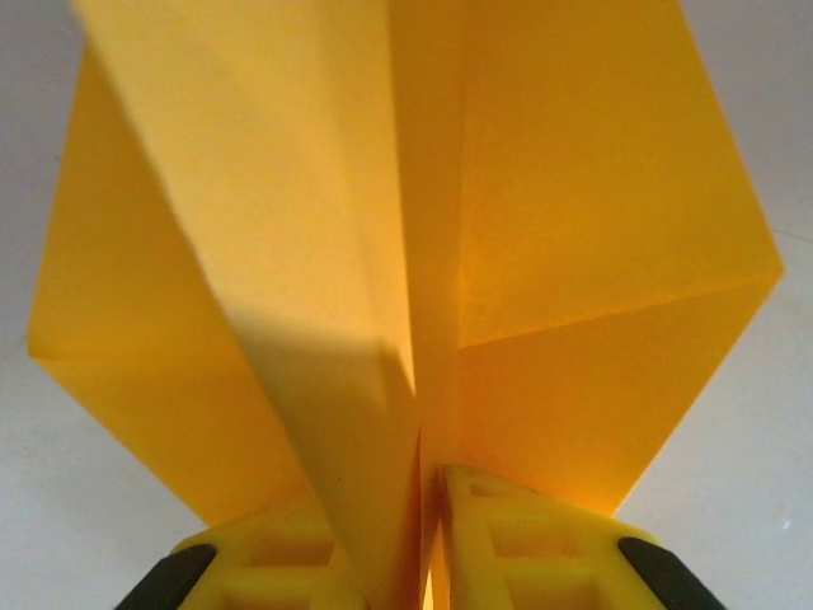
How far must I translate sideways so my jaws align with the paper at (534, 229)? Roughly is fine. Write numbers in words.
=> right two centimetres
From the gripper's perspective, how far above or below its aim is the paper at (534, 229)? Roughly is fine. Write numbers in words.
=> up five centimetres
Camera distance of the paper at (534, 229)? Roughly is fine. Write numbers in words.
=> nine centimetres
